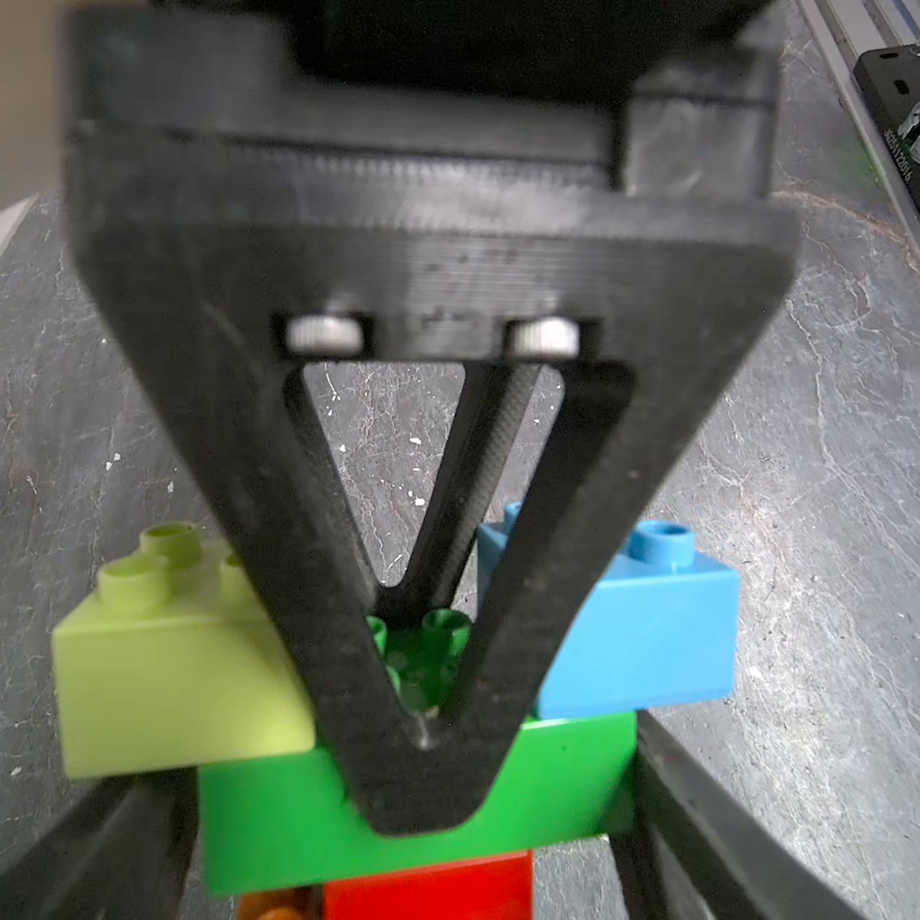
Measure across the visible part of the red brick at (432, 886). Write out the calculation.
True size ~ 3.2 cm
Endpoints: (325, 886), (533, 886)
Size in pixels = 533 - 325 = 208 px
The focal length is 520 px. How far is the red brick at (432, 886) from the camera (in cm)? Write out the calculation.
Depth = focal length * true size / size in pixels = 520 * 3.2 / 208 = 8.0 cm
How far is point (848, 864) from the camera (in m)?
0.192
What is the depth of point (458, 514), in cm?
10.5
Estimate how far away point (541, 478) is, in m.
0.062
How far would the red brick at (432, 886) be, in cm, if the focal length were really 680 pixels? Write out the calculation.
Depth = focal length * true size / size in pixels = 680 * 3.2 / 208 = 10.5 cm
